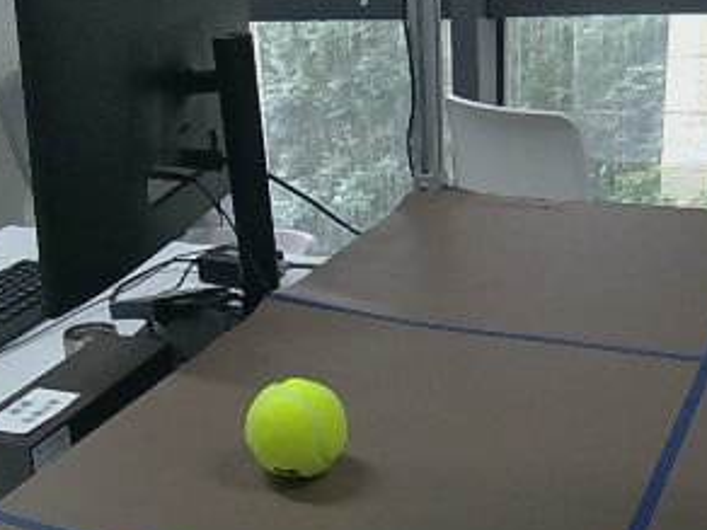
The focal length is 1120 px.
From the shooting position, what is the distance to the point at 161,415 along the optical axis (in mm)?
856

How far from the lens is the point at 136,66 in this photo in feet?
3.507

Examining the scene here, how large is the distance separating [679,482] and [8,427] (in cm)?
53.6

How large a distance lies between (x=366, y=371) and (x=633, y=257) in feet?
1.159

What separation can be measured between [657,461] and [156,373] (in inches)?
19.27

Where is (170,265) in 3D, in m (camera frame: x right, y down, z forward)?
(-0.231, 0.000, 1.411)

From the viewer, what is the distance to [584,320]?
989 mm

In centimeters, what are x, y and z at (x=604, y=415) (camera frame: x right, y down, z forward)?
(18.1, 11.0, 82.6)

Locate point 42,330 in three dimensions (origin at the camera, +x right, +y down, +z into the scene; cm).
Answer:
(-37.0, 7.7, 131.2)

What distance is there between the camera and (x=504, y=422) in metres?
0.821

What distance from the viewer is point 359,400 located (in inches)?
34.03

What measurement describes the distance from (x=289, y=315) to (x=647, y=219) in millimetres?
439

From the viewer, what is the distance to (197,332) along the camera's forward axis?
3.734 feet

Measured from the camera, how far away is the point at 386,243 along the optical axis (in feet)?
3.972

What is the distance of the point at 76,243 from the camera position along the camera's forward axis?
0.984 metres

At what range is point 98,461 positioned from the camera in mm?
794
